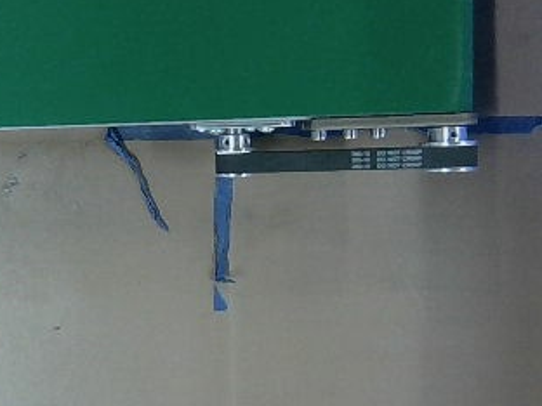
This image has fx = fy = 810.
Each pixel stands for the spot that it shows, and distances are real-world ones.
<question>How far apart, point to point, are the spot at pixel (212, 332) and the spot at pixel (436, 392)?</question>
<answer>It comes to 5.3 inches.</answer>
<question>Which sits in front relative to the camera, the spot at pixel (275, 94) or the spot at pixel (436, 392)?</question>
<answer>The nearer one is the spot at pixel (275, 94).</answer>
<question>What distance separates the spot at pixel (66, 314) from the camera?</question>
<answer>The camera is 17.5 inches from the spot at pixel (66, 314).</answer>
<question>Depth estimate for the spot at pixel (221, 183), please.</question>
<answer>Close to 17.8 inches.</answer>
